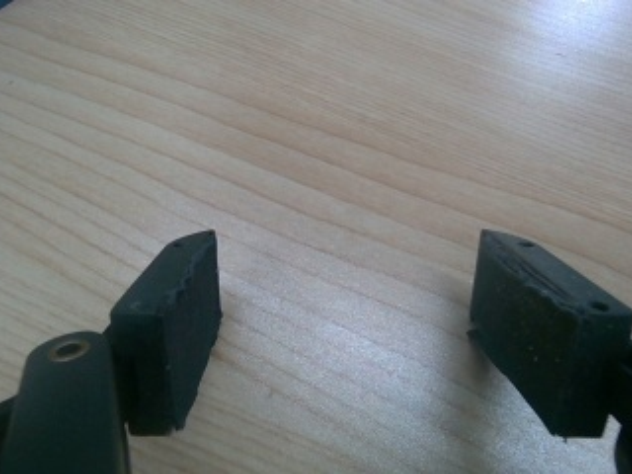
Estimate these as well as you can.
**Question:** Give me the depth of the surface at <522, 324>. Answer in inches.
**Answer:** 3.0 inches

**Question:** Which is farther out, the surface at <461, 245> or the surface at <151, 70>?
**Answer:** the surface at <151, 70>

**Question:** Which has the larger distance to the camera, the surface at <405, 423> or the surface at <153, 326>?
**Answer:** the surface at <405, 423>

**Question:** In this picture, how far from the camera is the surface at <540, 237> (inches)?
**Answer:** 4.8 inches

